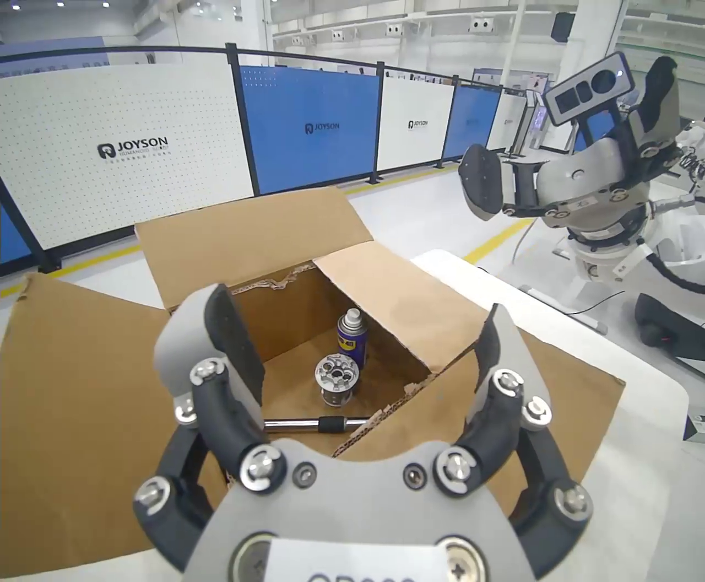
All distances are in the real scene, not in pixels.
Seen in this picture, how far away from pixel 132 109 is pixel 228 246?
197.5 centimetres

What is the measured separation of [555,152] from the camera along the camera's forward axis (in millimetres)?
5347

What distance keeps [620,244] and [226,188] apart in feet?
8.010

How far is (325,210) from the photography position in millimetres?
424

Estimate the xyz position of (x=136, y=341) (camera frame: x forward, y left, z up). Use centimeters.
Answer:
(21.5, 19.0, -4.2)

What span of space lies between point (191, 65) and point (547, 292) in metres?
2.687

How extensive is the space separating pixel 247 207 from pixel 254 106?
84.09 inches

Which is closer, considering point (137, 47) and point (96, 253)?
point (137, 47)

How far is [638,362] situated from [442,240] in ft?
5.798

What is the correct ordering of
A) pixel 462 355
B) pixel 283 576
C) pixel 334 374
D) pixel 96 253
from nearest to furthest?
pixel 283 576
pixel 462 355
pixel 334 374
pixel 96 253

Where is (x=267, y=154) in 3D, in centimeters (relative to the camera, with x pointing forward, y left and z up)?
(220.1, 78.4, 116.7)

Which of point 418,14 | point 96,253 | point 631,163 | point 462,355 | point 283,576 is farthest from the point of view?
point 418,14

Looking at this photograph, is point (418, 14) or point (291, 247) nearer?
point (291, 247)

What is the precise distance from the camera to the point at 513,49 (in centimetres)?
485.1

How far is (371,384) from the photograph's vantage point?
1.334 feet

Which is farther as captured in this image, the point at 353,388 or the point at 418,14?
the point at 418,14

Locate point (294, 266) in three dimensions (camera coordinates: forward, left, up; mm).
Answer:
(367, 90, 35)

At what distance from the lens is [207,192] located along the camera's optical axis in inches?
79.86

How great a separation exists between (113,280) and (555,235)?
3.318 m

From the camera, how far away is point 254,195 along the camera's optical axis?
2.304m

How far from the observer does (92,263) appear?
1601mm

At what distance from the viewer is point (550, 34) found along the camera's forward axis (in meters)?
4.575

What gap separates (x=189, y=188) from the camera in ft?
6.334
